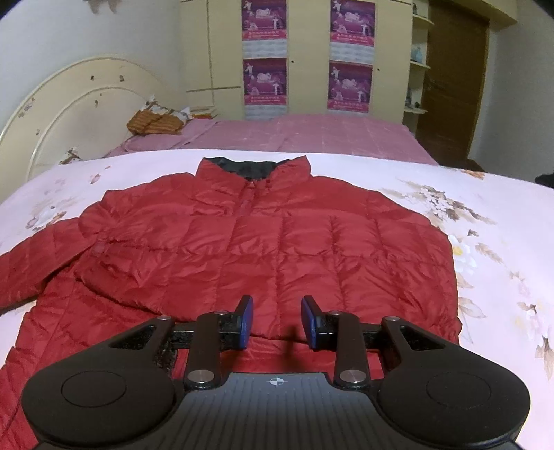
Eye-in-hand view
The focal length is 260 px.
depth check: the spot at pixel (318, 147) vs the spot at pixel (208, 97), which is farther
The spot at pixel (208, 97).
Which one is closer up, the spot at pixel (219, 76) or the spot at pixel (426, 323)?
The spot at pixel (426, 323).
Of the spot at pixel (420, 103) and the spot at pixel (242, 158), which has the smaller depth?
The spot at pixel (242, 158).
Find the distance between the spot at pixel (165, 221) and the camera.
0.3 m.
